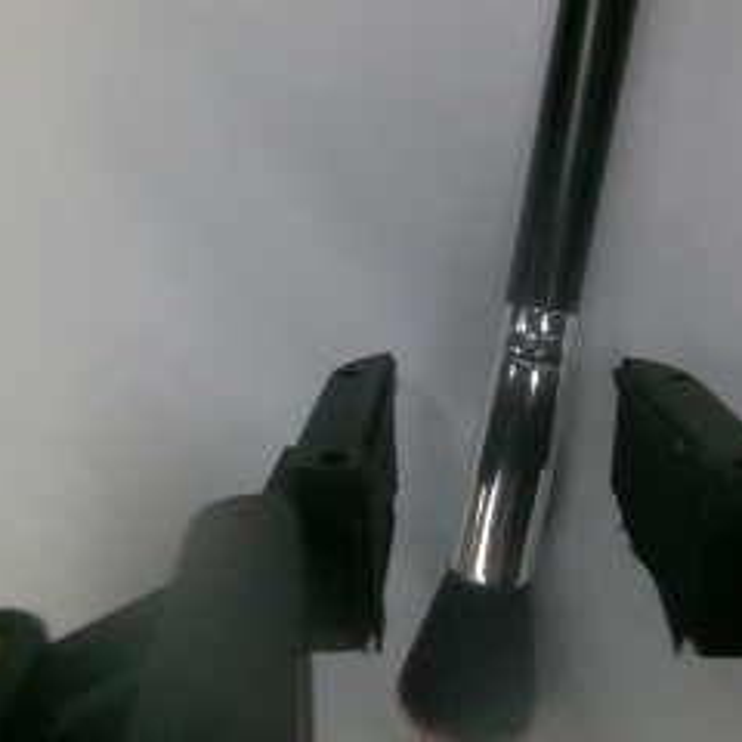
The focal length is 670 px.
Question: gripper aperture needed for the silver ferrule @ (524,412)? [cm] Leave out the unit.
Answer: 1.1

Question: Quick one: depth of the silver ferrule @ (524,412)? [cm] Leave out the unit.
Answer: 9.6

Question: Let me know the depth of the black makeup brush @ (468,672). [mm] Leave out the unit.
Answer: 91

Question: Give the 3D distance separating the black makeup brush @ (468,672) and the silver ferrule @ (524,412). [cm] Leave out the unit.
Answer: 3.6

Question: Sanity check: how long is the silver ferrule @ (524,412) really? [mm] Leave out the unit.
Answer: 42

